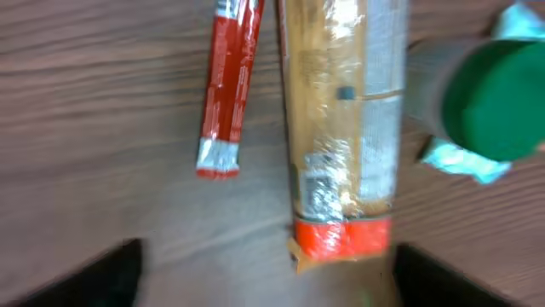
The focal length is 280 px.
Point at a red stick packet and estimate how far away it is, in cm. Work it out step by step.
Location: (226, 85)
Edge pixels: (207, 84), (248, 91)
Span in the image = √((248 - 207)² + (91 - 84)²) = 42 px
Physical span ≈ 2.8 cm
Depth = focal length · physical span / span in the image = 280 · 2.8 / 42 = 18.7 cm
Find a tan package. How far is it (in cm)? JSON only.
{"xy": [345, 129], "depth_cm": 18.9}
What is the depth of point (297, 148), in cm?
20.6
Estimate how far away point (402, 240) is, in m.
0.287
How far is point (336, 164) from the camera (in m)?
0.201
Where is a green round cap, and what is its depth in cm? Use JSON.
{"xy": [498, 98], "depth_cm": 14.1}
